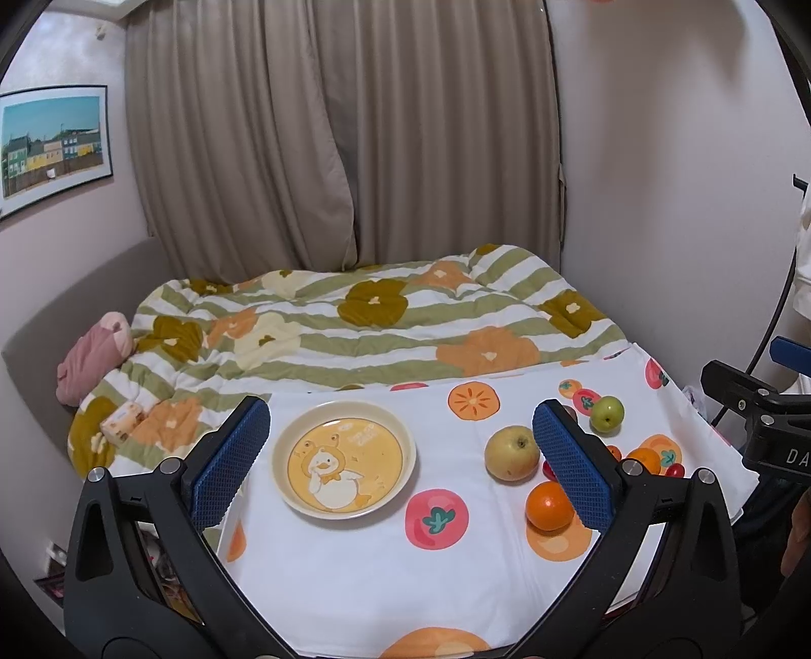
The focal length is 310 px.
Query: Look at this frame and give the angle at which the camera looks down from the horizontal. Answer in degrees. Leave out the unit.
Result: 34
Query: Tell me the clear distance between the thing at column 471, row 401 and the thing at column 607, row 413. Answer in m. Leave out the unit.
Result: 0.145
